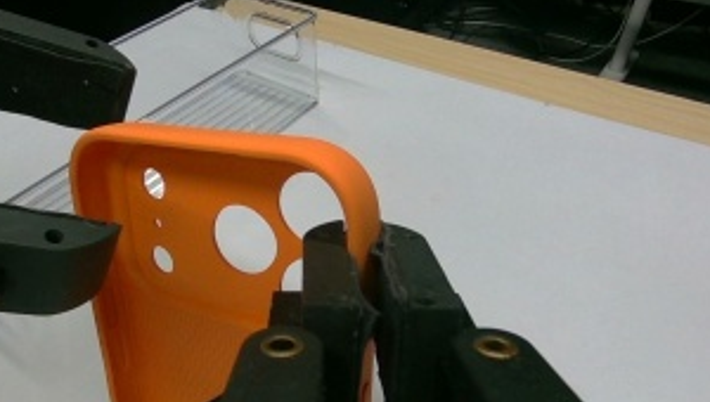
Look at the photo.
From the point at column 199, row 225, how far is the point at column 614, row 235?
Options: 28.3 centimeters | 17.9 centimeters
28.3 centimeters
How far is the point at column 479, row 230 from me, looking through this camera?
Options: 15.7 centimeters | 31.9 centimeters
31.9 centimeters
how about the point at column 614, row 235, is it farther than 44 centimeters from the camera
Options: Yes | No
No
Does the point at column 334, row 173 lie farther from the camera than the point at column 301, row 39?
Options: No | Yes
No
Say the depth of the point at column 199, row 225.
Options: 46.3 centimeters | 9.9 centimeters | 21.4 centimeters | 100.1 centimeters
9.9 centimeters
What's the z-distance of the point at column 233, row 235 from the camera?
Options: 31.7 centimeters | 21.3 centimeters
31.7 centimeters
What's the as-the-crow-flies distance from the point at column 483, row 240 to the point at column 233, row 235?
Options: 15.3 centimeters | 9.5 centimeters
15.3 centimeters
